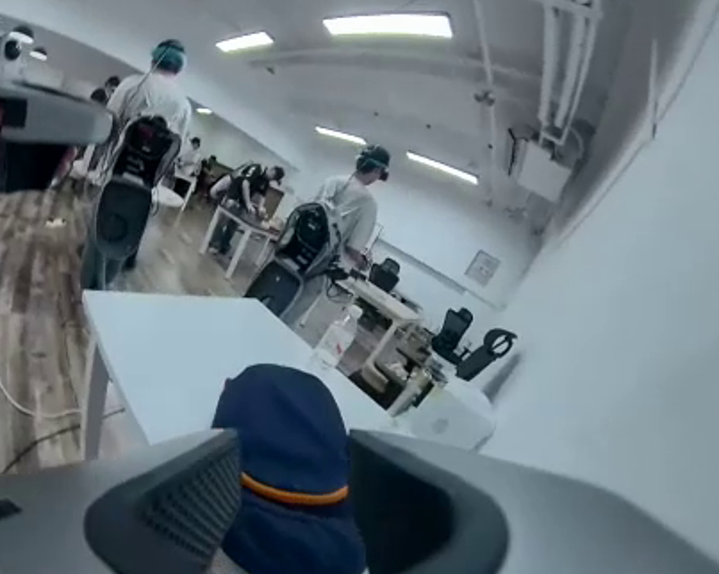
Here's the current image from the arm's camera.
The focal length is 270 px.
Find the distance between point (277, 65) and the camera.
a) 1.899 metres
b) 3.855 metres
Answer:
b
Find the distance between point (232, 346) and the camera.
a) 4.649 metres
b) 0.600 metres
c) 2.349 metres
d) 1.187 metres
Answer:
b
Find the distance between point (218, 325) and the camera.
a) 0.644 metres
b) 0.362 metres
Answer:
a
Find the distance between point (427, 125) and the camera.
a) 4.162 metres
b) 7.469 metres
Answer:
a
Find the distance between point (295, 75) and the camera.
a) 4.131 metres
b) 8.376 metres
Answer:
a
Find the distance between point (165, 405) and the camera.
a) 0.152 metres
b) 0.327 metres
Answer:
b
